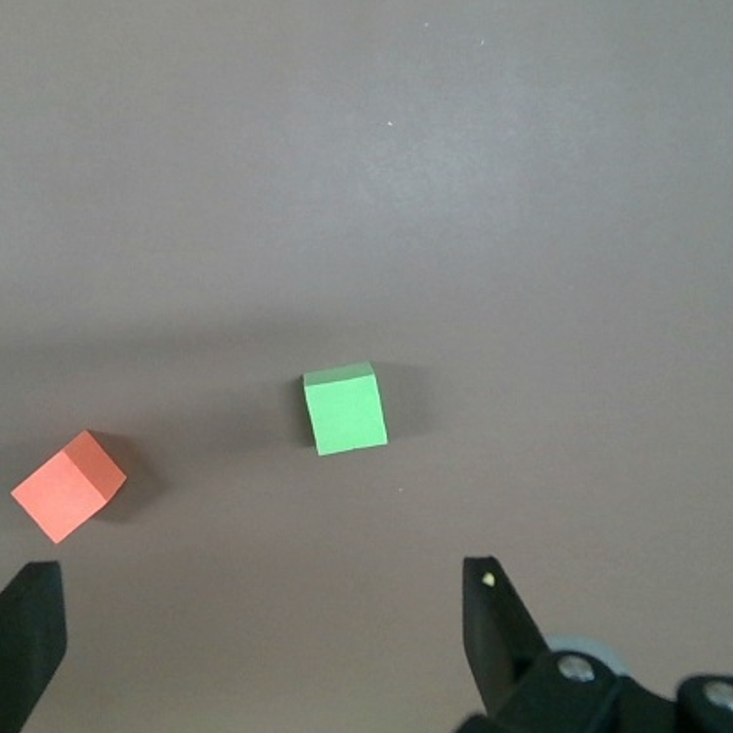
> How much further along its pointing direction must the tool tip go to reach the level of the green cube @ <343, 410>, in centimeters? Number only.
39.0
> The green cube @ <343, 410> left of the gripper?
Nope
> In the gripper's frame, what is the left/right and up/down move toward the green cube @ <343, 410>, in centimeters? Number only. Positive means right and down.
4.2, 5.9
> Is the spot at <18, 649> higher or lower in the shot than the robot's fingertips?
Lower
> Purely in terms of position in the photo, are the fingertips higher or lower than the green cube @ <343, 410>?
Lower
